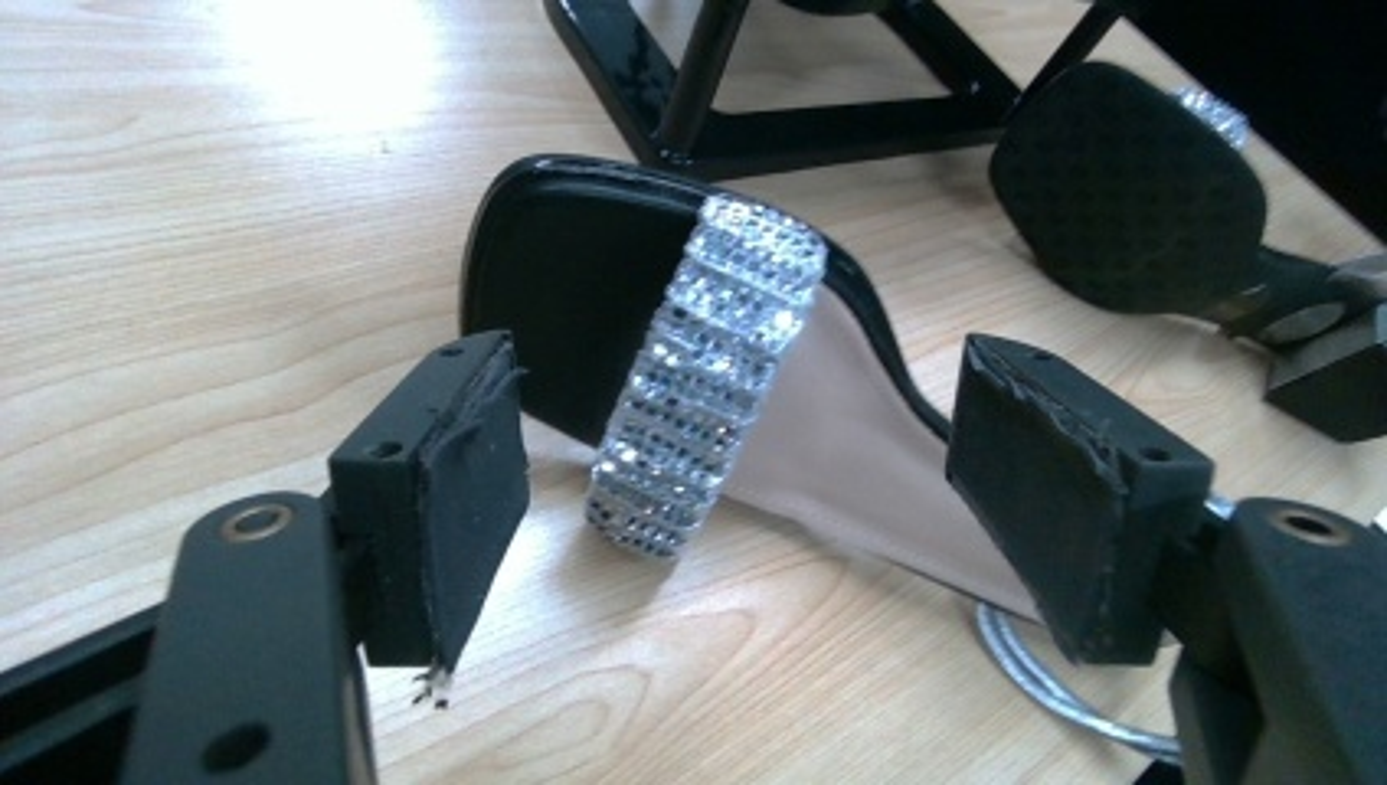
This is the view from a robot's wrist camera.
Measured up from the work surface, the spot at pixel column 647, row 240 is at 8.2 cm.
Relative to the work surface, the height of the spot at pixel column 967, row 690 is 0.0 cm.
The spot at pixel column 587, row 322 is 5.8 cm above the work surface.
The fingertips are 10.9 cm off the work surface.
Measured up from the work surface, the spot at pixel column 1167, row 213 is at 5.9 cm.
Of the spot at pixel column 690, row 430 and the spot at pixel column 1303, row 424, the spot at pixel column 1303, row 424 is lower.
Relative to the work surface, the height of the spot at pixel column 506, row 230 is 7.4 cm.
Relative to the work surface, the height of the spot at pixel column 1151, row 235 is 4.8 cm.
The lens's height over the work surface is 19.9 cm.
